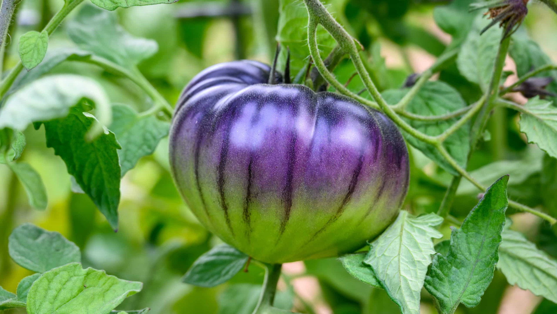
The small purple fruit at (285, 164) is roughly 8.5 centimetres across.
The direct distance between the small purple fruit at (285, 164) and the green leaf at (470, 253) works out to 7.3 centimetres.
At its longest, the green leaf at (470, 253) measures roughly 5.3 centimetres.
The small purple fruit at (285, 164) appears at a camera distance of 26.4 centimetres.
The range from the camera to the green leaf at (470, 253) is 27.2 centimetres.
